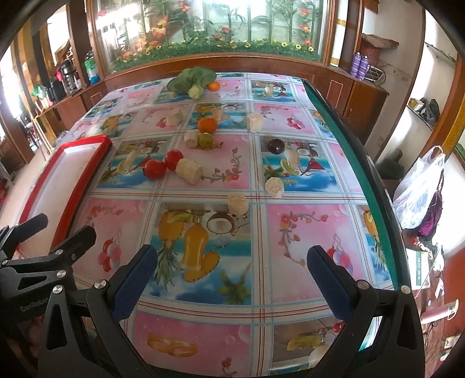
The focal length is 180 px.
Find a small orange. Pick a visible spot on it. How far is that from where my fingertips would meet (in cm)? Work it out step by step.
Where the fingertips would meet: pixel (232, 243), depth ~ 12.9 cm
Small orange: pixel (207, 124), depth ~ 30.1 cm
Ahead = object depth - fingertip depth = 30.1 - 12.9 = 17.2 cm
Right of the fingertips ~ -4.3 cm
Down from the fingertips ~ -16.2 cm
Straight-line distance = sqrt(ahead**2 + right**2 + down**2) = sqrt(17.2**2 + (-4.3)**2 + (-16.2)**2) = 24.0 cm
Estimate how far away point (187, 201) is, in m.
0.235
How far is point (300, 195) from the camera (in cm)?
23.8
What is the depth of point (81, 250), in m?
0.095
